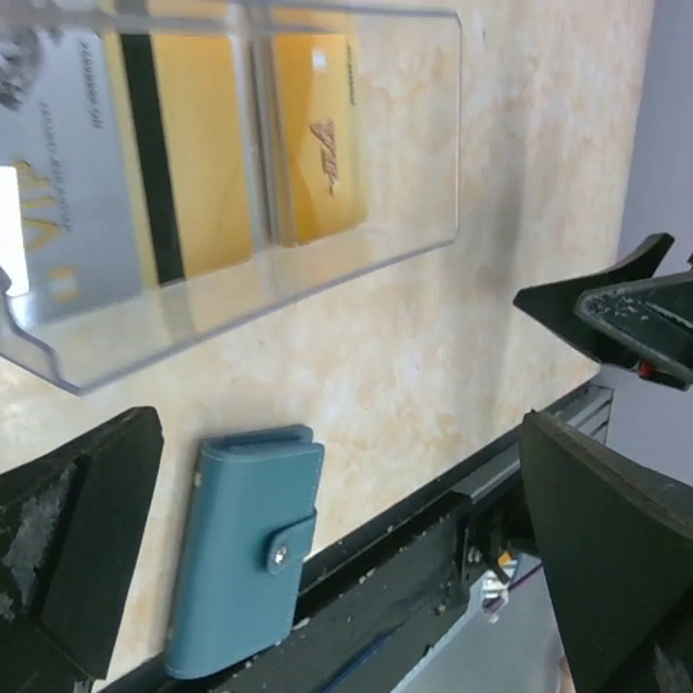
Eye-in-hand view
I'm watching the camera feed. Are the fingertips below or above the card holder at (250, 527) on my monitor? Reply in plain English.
In the photo, the fingertips are above the card holder at (250, 527).

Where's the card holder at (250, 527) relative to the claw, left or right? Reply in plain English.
To line up with the card holder, the gripper must shift left.

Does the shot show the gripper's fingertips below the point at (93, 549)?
No.

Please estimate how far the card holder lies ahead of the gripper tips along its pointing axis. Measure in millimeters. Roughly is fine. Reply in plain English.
For the fingertips to be even with the card holder, the arm must advance 38 millimetres.

